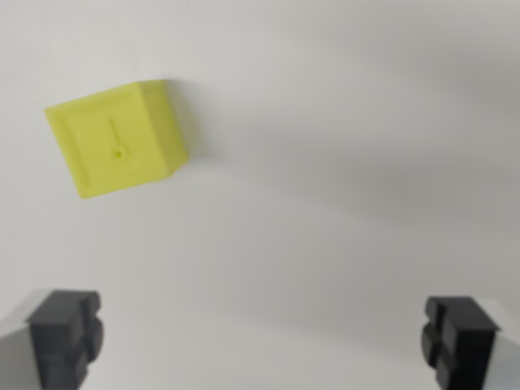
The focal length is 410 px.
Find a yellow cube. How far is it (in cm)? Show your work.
Location: (119, 138)
Edge pixels: (64, 155), (176, 122)
Size in pixels = sqrt((176 - 64)^2 + (155 - 122)^2) = 117 px
True size: about 7.0 cm
Depth = focal length * true size / size in pixels = 410 * 7.0 / 117 = 24.5 cm
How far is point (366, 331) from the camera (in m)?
0.320
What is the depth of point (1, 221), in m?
0.295
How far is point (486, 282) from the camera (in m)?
0.308
